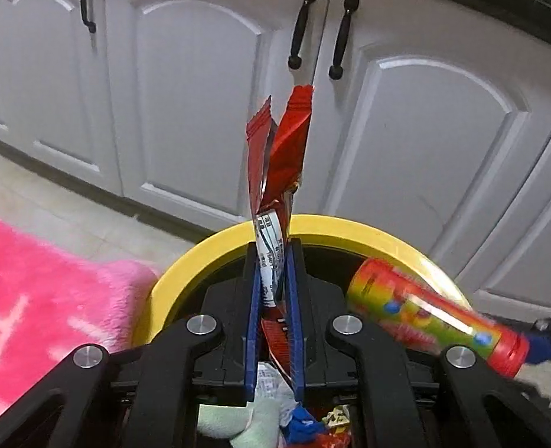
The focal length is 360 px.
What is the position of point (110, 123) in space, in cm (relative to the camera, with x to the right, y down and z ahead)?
(-35.3, -20.5, 69.6)

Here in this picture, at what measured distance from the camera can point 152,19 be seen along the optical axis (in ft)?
1.648

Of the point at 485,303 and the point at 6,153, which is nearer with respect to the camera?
the point at 485,303

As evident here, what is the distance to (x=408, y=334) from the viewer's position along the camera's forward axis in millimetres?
148

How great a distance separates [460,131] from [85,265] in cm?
51.4

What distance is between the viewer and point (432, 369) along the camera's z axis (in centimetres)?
7.3

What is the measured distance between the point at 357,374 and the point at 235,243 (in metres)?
0.238

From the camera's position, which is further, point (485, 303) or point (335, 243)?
point (485, 303)

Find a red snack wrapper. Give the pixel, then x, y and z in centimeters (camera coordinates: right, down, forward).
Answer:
[279, 160], at (0.1, -1.8, 10.0)

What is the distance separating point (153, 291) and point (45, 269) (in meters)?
0.082

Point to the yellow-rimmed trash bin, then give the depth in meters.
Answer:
[394, 243], 0.322 meters

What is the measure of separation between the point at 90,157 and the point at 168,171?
9.38 inches

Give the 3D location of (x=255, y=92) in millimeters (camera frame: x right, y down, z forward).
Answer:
(-32, -207, 549)

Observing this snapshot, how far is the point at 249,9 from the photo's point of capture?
0.454 m

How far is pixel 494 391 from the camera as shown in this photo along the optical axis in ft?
0.186

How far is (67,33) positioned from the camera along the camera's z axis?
56.2cm

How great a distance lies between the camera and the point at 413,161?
0.548m

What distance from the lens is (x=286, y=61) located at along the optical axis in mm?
497

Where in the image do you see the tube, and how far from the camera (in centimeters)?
(436, 317), 14.3 centimeters

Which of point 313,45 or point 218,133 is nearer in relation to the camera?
point 313,45
